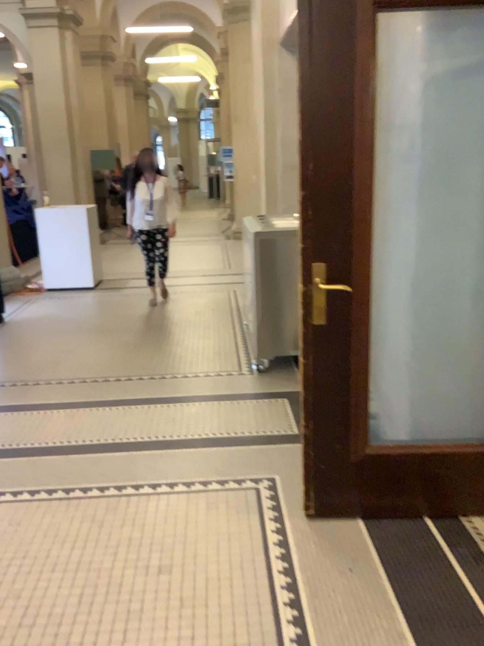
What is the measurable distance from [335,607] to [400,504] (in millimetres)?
623

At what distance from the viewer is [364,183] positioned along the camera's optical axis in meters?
2.08

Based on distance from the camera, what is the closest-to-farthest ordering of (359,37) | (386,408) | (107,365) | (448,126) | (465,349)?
(359,37) < (448,126) < (465,349) < (386,408) < (107,365)

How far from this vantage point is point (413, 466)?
2.38 metres

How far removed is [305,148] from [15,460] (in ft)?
6.91

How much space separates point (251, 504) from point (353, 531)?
46 cm

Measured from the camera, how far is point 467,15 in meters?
2.14

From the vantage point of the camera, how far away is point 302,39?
6.72 ft

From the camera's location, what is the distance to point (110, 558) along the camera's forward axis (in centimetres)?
223

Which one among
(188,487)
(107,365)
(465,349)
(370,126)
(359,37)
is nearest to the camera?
(359,37)

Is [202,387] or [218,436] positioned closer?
[218,436]

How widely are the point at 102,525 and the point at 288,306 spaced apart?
207 cm

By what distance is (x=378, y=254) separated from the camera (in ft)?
9.18

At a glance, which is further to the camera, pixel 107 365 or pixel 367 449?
pixel 107 365

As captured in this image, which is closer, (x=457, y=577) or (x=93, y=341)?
(x=457, y=577)

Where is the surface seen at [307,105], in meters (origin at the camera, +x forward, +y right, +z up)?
(2.09, 0.24, 0.79)

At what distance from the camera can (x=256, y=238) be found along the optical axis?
3.93 metres

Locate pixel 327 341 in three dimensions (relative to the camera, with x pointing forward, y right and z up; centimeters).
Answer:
(226, 33, -7)

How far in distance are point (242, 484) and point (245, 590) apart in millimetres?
684

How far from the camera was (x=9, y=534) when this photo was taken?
2.39 m

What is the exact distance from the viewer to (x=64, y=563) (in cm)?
221

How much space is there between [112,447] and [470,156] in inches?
87.3

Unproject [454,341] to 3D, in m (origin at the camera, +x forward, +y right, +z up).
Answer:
(2.50, 0.91, -0.08)
